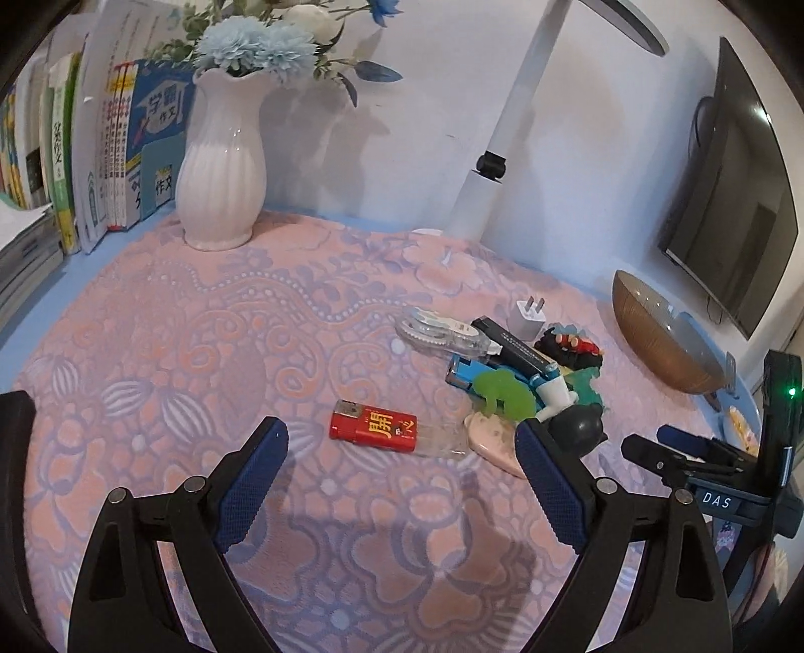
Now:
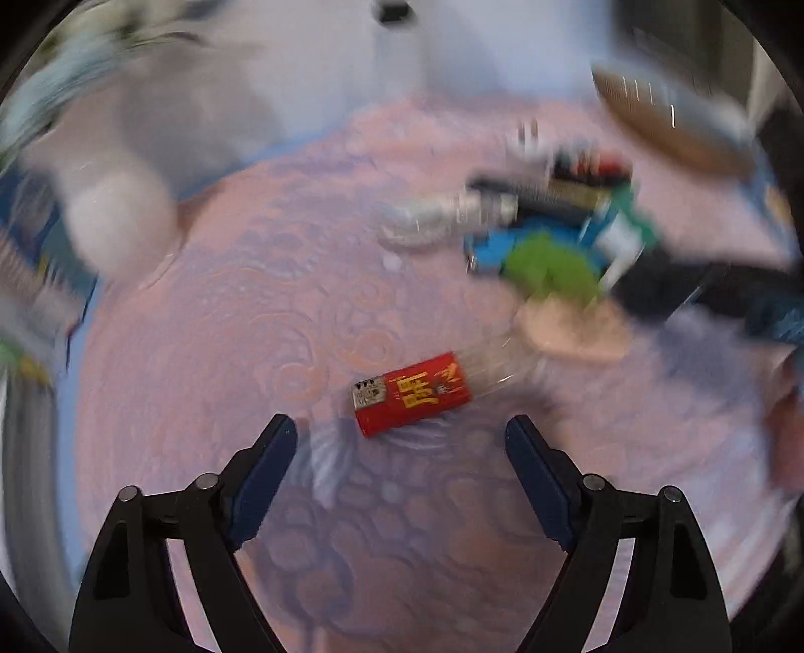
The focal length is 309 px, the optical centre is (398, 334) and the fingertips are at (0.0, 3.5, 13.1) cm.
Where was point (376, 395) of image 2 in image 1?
[353, 411]
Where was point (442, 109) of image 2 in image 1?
[484, 260]
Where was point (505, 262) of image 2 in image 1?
[473, 383]
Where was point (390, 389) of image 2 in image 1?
[364, 413]
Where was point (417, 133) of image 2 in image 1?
[458, 269]
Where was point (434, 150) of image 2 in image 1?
[463, 287]
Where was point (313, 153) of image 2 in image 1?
[376, 241]
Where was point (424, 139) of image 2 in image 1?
[461, 276]
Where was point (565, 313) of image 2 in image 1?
[499, 429]
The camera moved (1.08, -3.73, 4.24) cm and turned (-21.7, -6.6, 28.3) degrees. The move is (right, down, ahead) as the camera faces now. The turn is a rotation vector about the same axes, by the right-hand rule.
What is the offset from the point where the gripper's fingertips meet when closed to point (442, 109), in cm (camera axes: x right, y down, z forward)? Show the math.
Same point in image 1: (484, 260)
Lens distortion: too large to triangulate
Depth by eye: about 22.8 cm
Right of the camera: about 4.1 cm
Down from the camera: about -20.9 cm
Offset = (right, down, depth) - fingertips = (4.1, -20.9, 22.8) - (0.0, 3.5, 13.1) = (4.1, -24.4, 9.7) cm
If I closed now, would that point be between the fingertips? no
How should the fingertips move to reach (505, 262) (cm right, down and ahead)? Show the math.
Same point in image 1: (473, 383)
Lens distortion: too large to triangulate
Depth by eye: about 13.1 cm
Right of the camera: about 4.9 cm
Down from the camera: about -3.3 cm
Offset = (right, down, depth) - fingertips = (4.9, -3.3, 13.1) - (0.0, 3.5, 13.1) = (4.9, -6.8, 0.0) cm
If I closed now, would that point be between the fingertips? no
